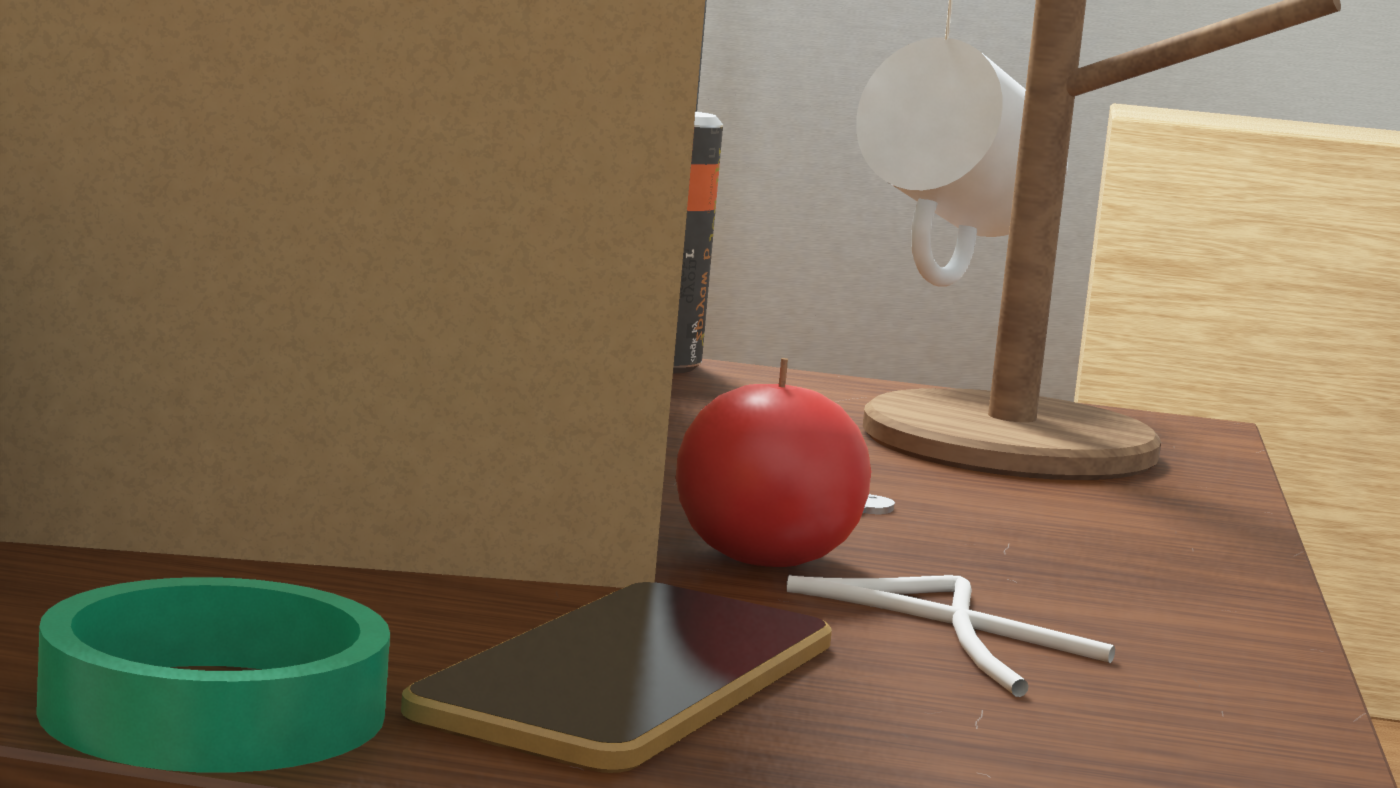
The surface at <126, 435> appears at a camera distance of 74 centimeters.
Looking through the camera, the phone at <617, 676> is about 63 centimeters away.
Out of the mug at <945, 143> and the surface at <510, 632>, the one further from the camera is the mug at <945, 143>.
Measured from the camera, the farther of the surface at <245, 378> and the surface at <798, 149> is the surface at <798, 149>.
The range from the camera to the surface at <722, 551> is 79 centimeters.
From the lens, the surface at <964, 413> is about 104 centimeters away.
